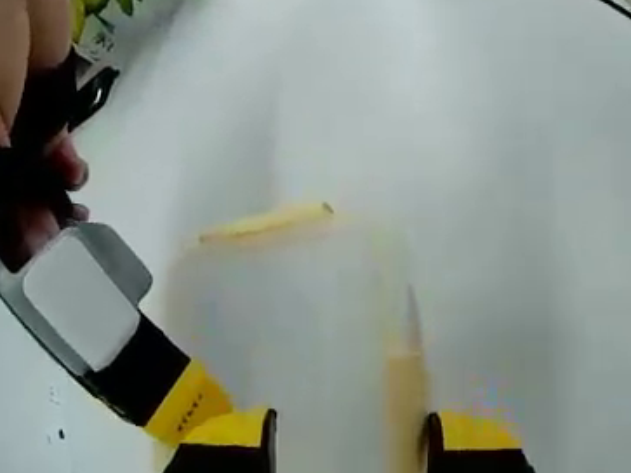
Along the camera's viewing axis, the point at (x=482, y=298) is 172 mm out.
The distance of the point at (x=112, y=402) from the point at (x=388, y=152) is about 199 mm.
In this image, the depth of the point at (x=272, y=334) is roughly 211 mm.
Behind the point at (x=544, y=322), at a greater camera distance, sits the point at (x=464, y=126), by 54 mm.
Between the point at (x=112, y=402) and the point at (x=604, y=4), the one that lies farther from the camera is the point at (x=604, y=4).
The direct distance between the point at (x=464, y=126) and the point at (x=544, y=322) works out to 127 mm.
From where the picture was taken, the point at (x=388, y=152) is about 223 mm away.
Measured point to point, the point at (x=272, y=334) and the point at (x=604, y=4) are 377 mm apart.
